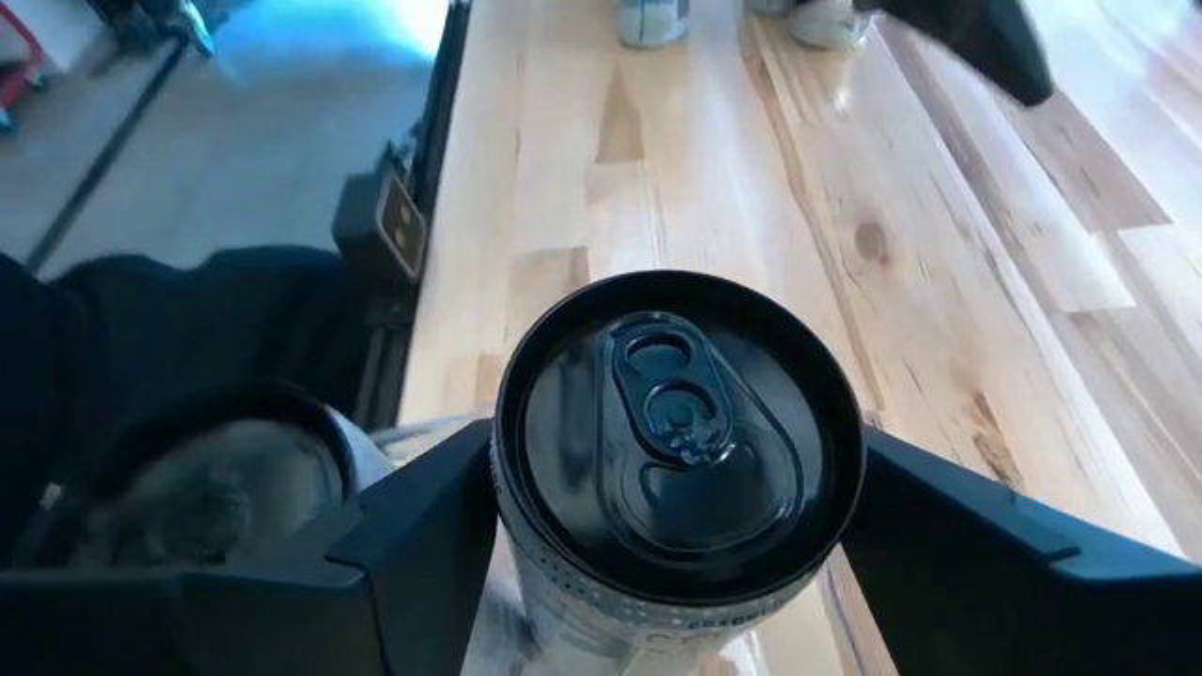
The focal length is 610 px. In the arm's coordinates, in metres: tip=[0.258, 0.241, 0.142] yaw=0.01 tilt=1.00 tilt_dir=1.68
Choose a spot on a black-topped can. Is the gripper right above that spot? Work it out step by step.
Black-topped can: at (678, 442)
Where the gripper would land: (672, 445)
Gap right in the picture ≈ 0.002 m
Gap up in the picture ≈ -0.010 m
Picture right, in the arm's axes = (cos(yaw), sin(yaw)) = (cos(0.01), sin(0.01)) = (1.000, 0.010)
Picture up, in the arm's axes = (-sin(yaw), cos(yaw)) = (-0.010, 1.000)
Move = gap right * picture right + gap up * picture up = 0.002 * (1.000, 0.010) + (-0.010) * (-0.010, 1.000) = (0.002, -0.010) m
Target = tip + move = (0.258, 0.241) + (0.002, -0.010) = (0.260, 0.231) m
Distance to move = sqrt(0.002^2 + (-0.010)^2) = 0.010 m
Lined up (within 0.02 m)? 0.010 < 0.02, so yes
